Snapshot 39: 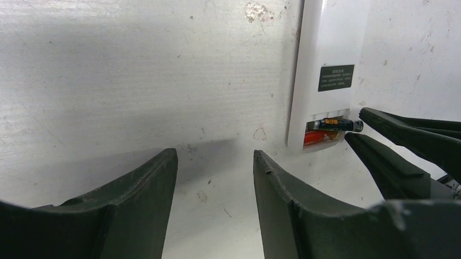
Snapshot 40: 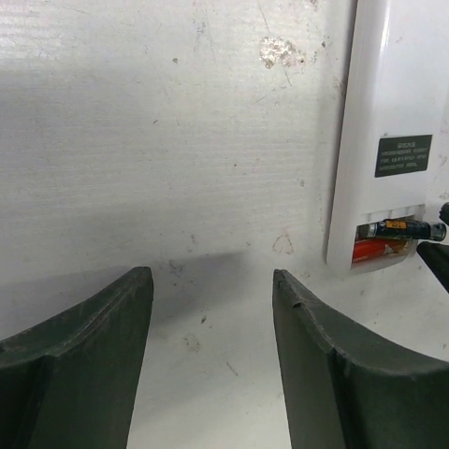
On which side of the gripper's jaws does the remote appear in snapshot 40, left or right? right
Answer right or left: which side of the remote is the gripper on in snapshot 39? left
